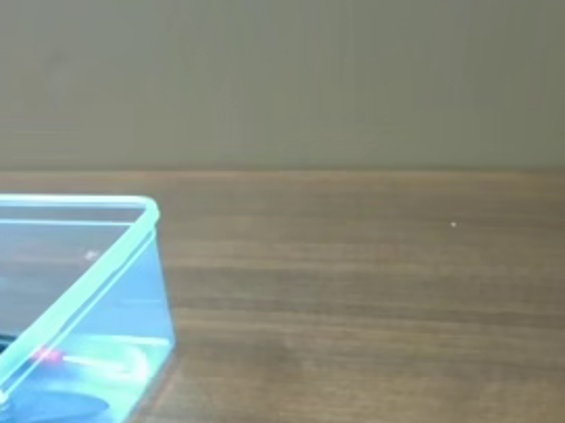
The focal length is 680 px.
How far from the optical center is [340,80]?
0.624 metres

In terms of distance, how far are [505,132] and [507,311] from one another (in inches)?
9.14

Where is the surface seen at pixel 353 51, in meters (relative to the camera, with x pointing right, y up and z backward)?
(0.065, 0.144, -0.607)

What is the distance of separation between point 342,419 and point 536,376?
0.112m

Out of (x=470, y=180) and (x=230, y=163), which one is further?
(x=230, y=163)

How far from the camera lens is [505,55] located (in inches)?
22.24

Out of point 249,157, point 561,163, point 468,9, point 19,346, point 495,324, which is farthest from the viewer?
point 249,157

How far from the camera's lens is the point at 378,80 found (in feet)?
2.009

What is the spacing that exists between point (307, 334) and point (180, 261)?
0.499 ft

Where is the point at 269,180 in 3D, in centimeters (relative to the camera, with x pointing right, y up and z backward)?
(-0.9, 3.0, -66.6)

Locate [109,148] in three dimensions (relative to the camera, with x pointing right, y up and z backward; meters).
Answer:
(-0.173, 0.065, -0.741)

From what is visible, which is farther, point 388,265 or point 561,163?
point 561,163

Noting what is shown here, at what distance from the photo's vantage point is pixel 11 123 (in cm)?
76.0

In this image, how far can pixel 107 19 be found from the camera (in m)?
0.669

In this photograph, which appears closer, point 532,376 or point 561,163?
point 532,376

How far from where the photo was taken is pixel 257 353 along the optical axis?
16.91 inches

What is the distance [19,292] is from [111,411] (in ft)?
0.414

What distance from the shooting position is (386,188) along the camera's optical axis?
0.614 metres

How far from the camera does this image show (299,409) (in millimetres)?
378

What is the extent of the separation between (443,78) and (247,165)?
220mm

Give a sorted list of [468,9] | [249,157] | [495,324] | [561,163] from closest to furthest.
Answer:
[495,324] < [468,9] < [561,163] < [249,157]

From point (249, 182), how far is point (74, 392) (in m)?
0.355

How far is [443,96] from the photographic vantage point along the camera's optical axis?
601mm
